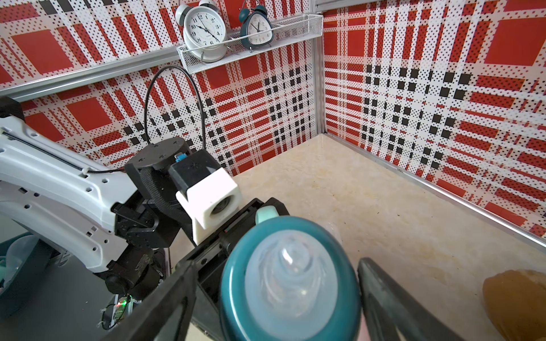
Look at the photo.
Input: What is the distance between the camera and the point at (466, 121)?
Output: 0.465 meters.
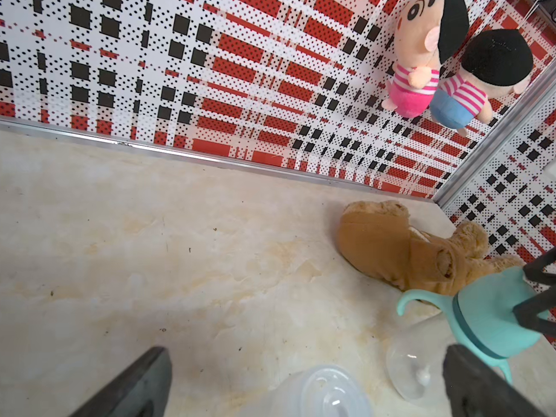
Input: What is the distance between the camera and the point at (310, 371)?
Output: 0.169 meters.
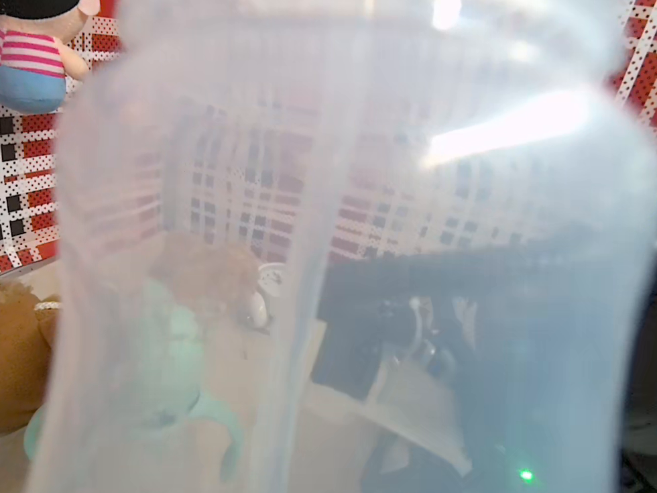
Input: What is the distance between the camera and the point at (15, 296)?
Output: 0.363 meters.
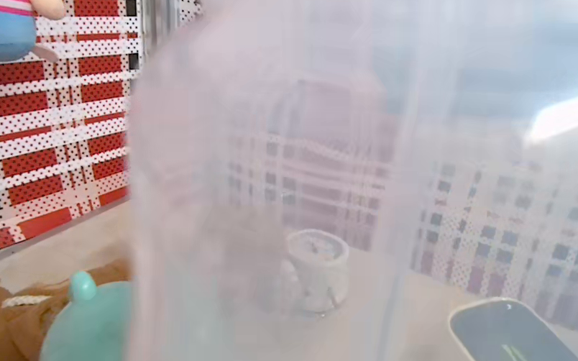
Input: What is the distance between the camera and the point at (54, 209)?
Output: 0.713 meters.
